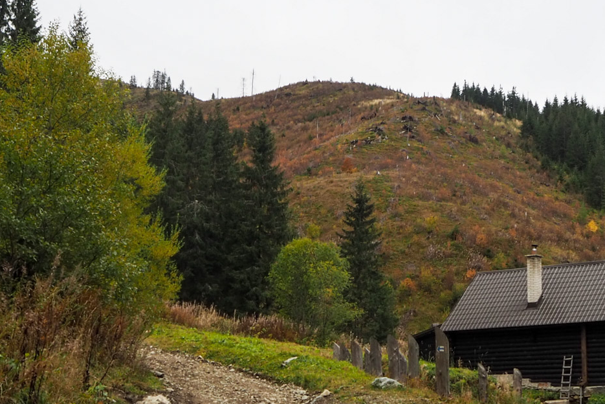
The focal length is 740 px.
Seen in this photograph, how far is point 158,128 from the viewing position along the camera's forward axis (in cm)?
5932

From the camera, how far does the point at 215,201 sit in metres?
49.2

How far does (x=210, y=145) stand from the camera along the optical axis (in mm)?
57154

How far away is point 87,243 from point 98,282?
0.81 m

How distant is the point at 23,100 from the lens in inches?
879

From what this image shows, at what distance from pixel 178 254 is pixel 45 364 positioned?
3937cm

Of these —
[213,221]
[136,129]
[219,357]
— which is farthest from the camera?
[213,221]

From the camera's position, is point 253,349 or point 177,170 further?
point 177,170

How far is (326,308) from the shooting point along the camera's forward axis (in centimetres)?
3790

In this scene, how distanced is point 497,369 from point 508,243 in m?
37.0

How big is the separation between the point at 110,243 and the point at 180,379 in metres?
3.56

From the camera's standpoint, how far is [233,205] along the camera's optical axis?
153 ft

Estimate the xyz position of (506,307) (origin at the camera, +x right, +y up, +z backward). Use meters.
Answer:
(8.61, -4.42, -29.95)

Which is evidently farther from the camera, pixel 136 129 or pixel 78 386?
pixel 136 129

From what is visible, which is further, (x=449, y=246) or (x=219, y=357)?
(x=449, y=246)

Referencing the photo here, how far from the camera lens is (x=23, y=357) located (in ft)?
29.2

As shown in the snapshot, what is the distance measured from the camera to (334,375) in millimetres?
17525

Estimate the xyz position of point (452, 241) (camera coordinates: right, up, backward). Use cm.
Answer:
(1339, -354, -6412)

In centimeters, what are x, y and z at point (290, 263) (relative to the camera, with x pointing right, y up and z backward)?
(-55, -317, -3787)

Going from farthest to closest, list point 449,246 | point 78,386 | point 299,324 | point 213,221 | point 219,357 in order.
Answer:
point 449,246 → point 213,221 → point 299,324 → point 219,357 → point 78,386

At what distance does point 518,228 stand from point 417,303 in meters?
17.5

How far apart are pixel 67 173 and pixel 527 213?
210 ft

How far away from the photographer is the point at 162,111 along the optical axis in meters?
62.9
